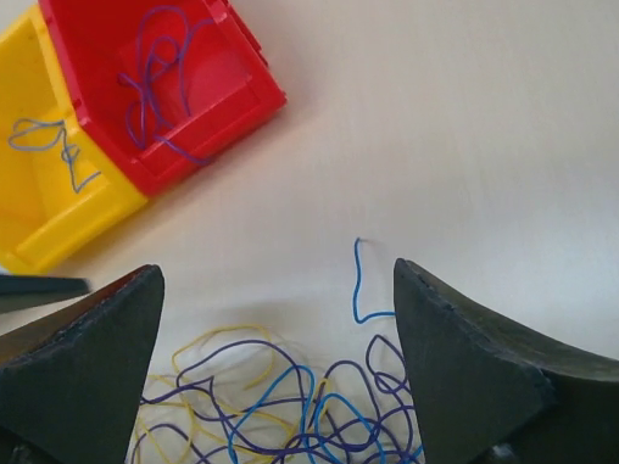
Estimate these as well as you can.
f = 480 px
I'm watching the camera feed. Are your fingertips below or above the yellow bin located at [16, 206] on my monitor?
The fingertips appear below the yellow bin located at [16, 206] in the picture.
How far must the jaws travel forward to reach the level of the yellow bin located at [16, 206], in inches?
About 6.7 in.
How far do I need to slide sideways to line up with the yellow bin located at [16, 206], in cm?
21.7 cm left, roughly.
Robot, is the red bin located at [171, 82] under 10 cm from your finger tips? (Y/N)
N
